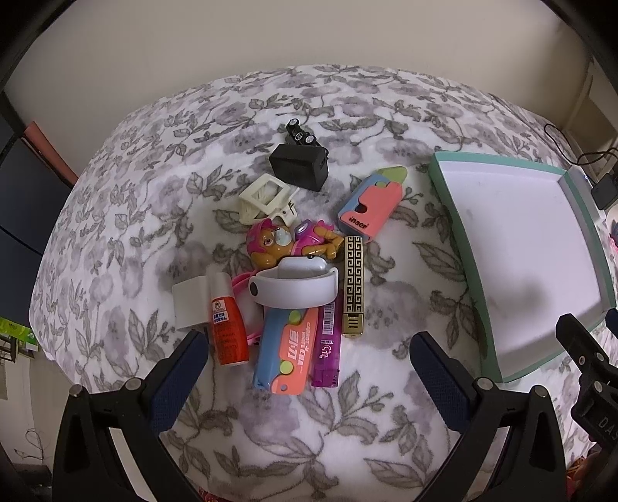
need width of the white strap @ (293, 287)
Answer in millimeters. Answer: 61 mm.
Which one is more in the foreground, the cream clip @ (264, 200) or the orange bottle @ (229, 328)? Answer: The orange bottle.
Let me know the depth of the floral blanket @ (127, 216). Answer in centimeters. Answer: 27.3 cm.
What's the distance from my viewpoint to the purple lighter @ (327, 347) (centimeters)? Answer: 17.0 cm.
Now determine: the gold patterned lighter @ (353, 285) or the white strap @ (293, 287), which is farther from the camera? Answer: The gold patterned lighter.
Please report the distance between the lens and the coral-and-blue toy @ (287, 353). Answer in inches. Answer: 6.2 in.
